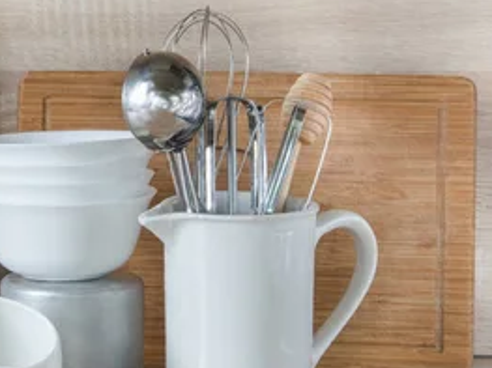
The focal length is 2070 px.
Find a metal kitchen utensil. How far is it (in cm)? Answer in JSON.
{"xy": [227, 111], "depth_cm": 136.0}
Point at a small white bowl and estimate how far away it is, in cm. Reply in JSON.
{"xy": [57, 191], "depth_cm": 134.4}
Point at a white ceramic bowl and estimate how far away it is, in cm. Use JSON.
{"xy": [58, 148], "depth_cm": 133.9}
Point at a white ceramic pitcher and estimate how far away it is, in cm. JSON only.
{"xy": [249, 314], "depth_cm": 130.6}
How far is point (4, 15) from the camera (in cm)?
152.7
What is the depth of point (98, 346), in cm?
136.4
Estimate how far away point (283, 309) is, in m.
1.311
